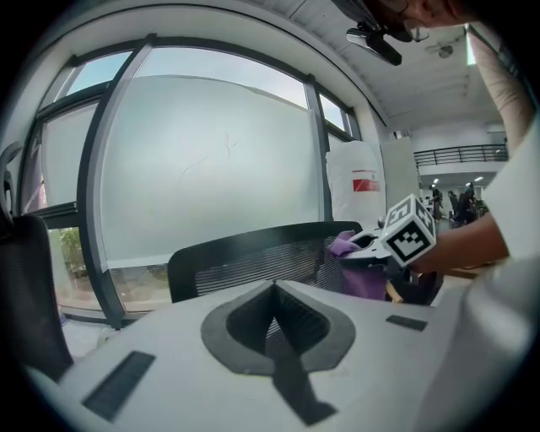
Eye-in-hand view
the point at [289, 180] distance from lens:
37.9 inches
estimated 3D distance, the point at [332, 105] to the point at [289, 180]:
60.4 inches
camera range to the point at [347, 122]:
59.6 inches
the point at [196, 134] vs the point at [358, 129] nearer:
the point at [196, 134]
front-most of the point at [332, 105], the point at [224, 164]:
the point at [224, 164]
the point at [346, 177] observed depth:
21.3 inches
